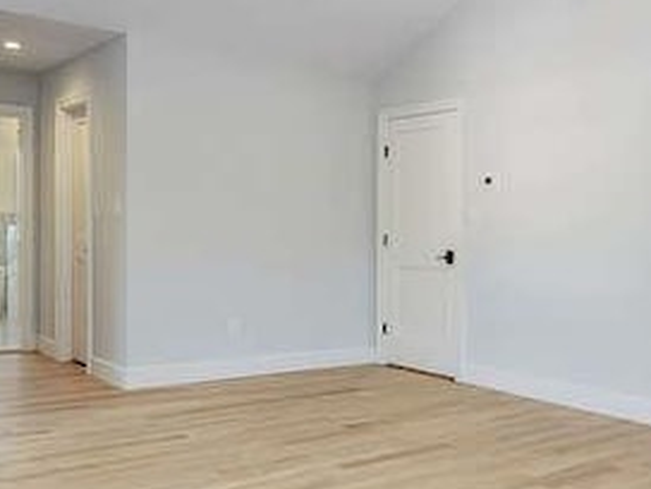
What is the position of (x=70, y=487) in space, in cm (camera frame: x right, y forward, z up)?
(-106, 316, -101)

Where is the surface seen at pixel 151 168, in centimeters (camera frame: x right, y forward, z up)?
(-121, 535, 52)

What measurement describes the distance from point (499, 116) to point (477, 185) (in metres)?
0.50

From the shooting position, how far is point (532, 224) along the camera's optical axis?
17.0 ft

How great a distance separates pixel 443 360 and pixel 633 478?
244 centimetres

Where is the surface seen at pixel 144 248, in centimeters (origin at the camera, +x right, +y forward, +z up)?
(-125, 531, -3)

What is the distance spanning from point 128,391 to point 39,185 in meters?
2.63

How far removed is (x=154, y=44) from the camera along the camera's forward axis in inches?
210

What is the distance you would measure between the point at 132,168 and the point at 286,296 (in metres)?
1.55

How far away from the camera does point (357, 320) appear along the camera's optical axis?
6450 mm

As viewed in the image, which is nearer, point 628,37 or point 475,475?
point 475,475

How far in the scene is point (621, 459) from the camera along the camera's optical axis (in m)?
3.74

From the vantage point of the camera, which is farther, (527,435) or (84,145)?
(84,145)

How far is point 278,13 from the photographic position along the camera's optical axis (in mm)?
5417

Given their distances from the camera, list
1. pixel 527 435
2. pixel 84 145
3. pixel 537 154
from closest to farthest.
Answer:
pixel 527 435 < pixel 537 154 < pixel 84 145

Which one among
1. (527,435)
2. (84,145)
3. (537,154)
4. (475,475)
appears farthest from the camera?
(84,145)

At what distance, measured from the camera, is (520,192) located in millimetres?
5249

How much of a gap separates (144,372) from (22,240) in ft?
8.02

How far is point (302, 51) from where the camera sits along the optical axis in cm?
591

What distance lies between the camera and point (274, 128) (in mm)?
5932

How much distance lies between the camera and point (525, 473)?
347 centimetres

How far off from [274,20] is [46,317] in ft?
11.0
